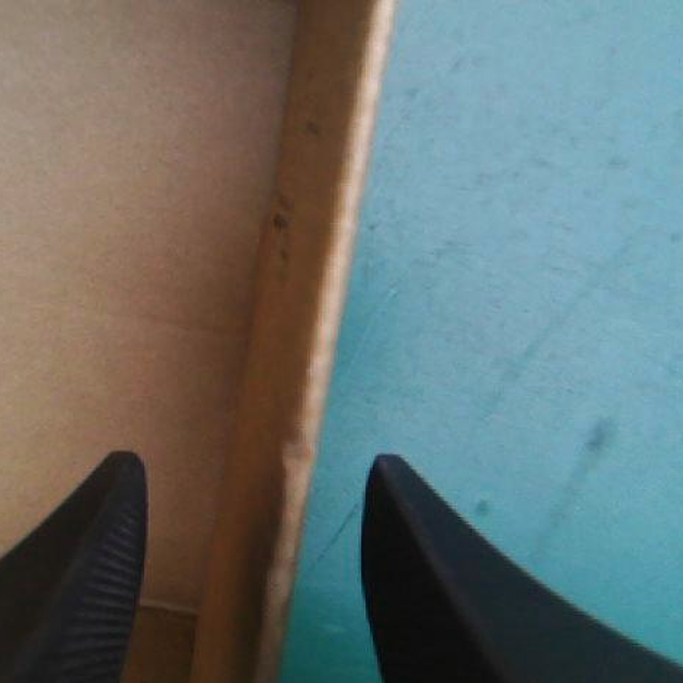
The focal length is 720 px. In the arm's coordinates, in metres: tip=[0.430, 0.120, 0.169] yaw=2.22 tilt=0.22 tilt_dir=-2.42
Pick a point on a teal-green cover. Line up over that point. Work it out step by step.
Teal-green cover: pixel (527, 341)
Where the gripper would land: (254, 403)
Gap right in the picture ≈ 0.073 m
Gap up in the picture ≈ 0.016 m
Picture right, in the arm's axes = (cos(yaw), sin(yaw)) = (cos(2.22), sin(2.22)) = (-0.605, 0.797)
Picture up, in the arm's axes = (-sin(yaw), cos(yaw)) = (-0.797, -0.605)
Move = gap right × picture right + gap up × picture up = 0.073 × (-0.605, 0.797) + 0.016 × (-0.797, -0.605) = (-0.057, 0.049) m
New position = tip + move = (0.430, 0.120) + (-0.057, 0.049) = (0.373, 0.169) m
Length of the move = √((-0.057)² + 0.049²) = 0.075 m
Already lined up (within 0.02 m)? 0.075 ≥ 0.02, so no
